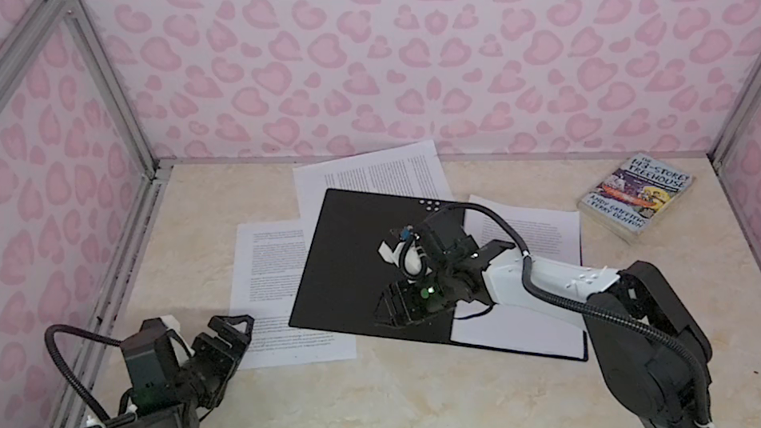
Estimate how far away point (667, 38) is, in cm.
106.5
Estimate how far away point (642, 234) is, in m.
1.073
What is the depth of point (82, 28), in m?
1.001
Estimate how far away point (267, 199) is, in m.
1.196
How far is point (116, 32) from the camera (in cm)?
103.8
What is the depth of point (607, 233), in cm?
111.3
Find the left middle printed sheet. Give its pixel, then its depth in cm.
(287, 242), 110.1 cm
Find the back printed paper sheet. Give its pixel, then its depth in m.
(416, 168), 1.221 m
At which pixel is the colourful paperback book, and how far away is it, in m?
(631, 198), 1.139 m
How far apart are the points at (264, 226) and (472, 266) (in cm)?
51.6
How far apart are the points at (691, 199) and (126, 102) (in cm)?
110.0
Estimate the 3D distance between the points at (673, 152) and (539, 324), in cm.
55.0
